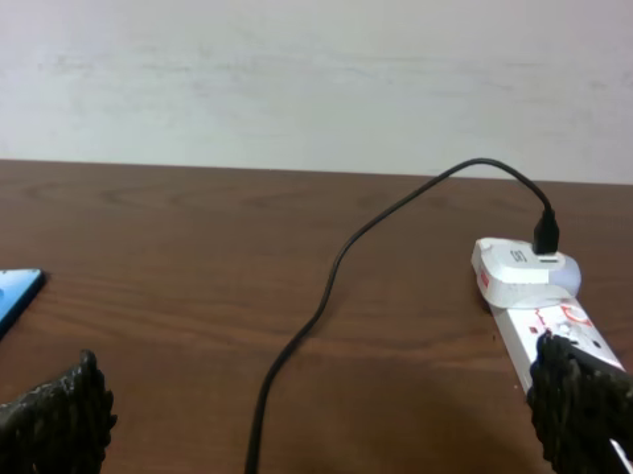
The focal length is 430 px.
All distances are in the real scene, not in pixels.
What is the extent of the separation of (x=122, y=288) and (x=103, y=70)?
1.142 ft

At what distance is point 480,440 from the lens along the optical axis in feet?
0.868

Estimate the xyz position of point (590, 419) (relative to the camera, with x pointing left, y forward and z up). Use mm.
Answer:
(-50, 79, -34)

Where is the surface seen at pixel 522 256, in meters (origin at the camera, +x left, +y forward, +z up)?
(-0.158, 0.331, -0.015)

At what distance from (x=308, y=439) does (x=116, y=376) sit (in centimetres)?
14.5

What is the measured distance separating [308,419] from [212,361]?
0.086 m

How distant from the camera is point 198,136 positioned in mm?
609

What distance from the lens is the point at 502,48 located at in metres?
0.519

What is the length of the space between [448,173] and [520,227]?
0.457 ft

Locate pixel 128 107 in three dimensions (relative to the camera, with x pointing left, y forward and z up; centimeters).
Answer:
(26.5, 59.6, 18.3)

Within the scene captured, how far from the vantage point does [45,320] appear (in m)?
0.351

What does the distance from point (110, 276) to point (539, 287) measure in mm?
370

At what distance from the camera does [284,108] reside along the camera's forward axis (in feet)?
1.899

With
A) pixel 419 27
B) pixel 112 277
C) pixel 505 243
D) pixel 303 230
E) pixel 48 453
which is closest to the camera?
pixel 48 453

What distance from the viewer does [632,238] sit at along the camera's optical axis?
473 millimetres

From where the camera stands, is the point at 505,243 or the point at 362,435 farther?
the point at 505,243

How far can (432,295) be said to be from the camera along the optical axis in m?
0.386

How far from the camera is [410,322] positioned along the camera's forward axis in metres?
0.355

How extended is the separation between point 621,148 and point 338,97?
14.94 inches

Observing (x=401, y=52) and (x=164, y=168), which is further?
(x=164, y=168)

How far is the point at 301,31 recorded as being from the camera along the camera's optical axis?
52.8 centimetres

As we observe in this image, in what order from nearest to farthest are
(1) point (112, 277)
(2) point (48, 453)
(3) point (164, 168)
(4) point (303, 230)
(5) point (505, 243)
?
(2) point (48, 453) < (5) point (505, 243) < (1) point (112, 277) < (4) point (303, 230) < (3) point (164, 168)

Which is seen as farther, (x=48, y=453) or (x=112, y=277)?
(x=112, y=277)
